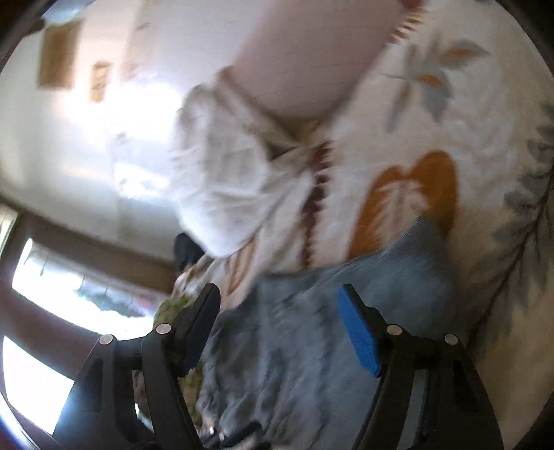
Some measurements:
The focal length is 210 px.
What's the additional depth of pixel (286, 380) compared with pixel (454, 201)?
Approximately 3.2 inches.
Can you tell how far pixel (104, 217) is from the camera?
Approximately 40.8 inches.
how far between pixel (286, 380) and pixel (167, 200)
Approximately 38.4 inches.
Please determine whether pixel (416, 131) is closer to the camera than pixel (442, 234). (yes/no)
No.
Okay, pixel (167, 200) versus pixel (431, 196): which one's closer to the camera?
Pixel (431, 196).
